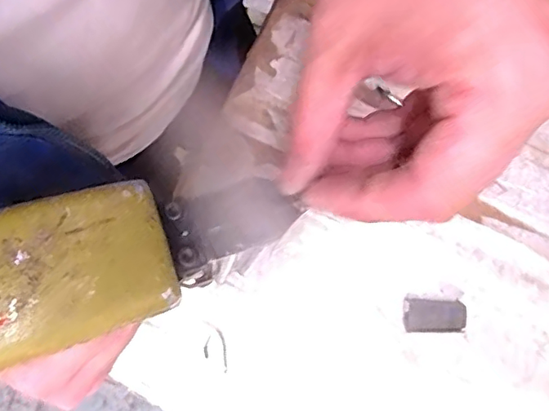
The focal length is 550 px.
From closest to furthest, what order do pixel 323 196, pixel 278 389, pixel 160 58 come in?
pixel 323 196
pixel 160 58
pixel 278 389

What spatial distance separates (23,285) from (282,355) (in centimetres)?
28.3

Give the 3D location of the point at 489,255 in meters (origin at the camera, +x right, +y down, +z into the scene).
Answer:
(0.162, 0.037, 0.451)

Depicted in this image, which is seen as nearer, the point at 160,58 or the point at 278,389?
the point at 160,58

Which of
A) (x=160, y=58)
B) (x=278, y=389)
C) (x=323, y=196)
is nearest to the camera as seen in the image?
(x=323, y=196)

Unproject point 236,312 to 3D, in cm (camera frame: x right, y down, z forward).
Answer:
(-3.2, 8.5, 44.8)

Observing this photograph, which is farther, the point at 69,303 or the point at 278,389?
the point at 278,389

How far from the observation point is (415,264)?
45.3cm

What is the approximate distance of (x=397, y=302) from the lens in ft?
1.477

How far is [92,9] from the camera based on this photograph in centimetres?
25.5

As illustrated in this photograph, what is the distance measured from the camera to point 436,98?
167mm

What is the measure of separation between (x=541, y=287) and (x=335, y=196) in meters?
0.316

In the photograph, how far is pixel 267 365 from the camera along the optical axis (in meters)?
0.446

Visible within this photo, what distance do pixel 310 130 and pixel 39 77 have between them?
0.450ft

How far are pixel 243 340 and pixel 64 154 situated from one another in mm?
241

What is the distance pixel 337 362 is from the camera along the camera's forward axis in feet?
1.470

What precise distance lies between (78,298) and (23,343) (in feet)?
0.079

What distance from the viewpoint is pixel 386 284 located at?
0.452 metres

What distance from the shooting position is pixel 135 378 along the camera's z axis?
17.38 inches

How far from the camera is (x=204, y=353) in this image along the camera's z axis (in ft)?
1.463

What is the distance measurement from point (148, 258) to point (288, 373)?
267 mm

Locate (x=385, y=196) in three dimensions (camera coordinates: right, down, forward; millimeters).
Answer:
(34, -3, 182)
